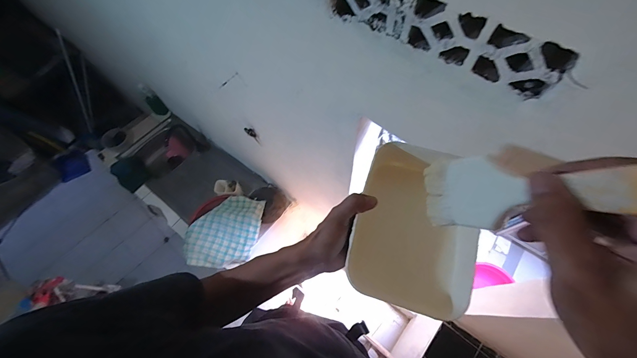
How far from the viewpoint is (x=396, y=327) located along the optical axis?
6.147 ft

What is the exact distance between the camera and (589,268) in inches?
5.67

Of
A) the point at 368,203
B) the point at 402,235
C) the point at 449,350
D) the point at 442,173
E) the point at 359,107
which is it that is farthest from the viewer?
the point at 359,107

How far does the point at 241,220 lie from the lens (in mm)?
1429

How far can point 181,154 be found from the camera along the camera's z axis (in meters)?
1.836

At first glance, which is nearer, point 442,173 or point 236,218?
point 442,173

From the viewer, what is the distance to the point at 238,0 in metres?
1.454

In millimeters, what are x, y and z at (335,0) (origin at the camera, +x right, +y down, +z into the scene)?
(28, -294, 452)

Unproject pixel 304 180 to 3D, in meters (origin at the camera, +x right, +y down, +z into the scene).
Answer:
(-0.083, 0.010, 1.670)

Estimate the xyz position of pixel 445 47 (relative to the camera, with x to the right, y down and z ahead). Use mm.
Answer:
(186, -191, 400)

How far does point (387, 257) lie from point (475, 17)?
33.3 centimetres

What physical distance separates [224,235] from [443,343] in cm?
119.9

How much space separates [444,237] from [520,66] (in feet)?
0.807

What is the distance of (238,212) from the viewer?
1.450 meters

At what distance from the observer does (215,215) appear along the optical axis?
1.417 metres

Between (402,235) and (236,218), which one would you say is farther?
(236,218)

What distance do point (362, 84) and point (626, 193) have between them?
1.420 m

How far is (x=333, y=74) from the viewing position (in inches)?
59.97

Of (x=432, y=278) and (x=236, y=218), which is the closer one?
(x=432, y=278)

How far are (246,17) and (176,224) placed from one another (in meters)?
1.244

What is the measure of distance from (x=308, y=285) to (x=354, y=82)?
4.033 ft

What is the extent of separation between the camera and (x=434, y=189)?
0.285 metres

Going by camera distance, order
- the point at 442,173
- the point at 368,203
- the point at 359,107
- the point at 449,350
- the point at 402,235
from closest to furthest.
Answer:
1. the point at 442,173
2. the point at 368,203
3. the point at 402,235
4. the point at 449,350
5. the point at 359,107
